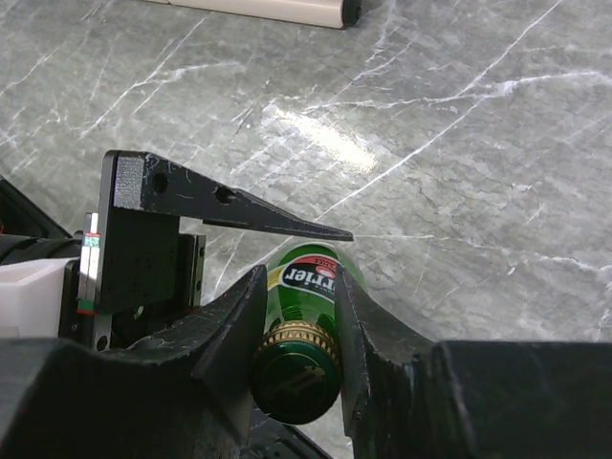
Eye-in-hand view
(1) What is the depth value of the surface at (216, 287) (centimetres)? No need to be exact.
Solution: That's 45 centimetres.
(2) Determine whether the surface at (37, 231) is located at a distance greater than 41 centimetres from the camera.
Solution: Yes.
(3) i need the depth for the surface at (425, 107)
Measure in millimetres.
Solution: Depth: 400 millimetres.
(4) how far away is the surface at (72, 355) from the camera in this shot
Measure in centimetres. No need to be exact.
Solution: About 3 centimetres from the camera.
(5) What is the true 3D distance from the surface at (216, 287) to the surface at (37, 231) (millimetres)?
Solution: It's about 277 millimetres.
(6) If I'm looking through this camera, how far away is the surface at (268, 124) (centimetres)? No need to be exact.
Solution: I'd estimate 44 centimetres.
